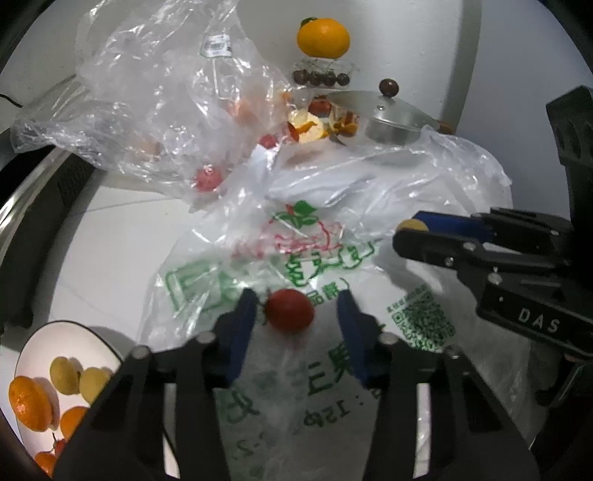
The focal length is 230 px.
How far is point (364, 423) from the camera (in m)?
0.093
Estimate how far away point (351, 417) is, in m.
0.096
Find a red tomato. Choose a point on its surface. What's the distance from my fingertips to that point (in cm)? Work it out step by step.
Where the fingertips would meet: at (294, 298), depth ≈ 13.1 cm
Red tomato: at (289, 311), depth ≈ 11.9 cm
Forward = object depth - fingertip depth = 11.9 - 13.1 = -1.2 cm
Right of the fingertips ≈ -0.3 cm
Down from the fingertips ≈ 0.5 cm
Total distance = √(forward² + right² + down²) = √((-1.2)² + (-0.3)² + 0.5²) = 1.3 cm
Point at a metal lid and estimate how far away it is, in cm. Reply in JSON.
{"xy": [396, 112], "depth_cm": 25.6}
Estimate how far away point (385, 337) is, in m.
0.076
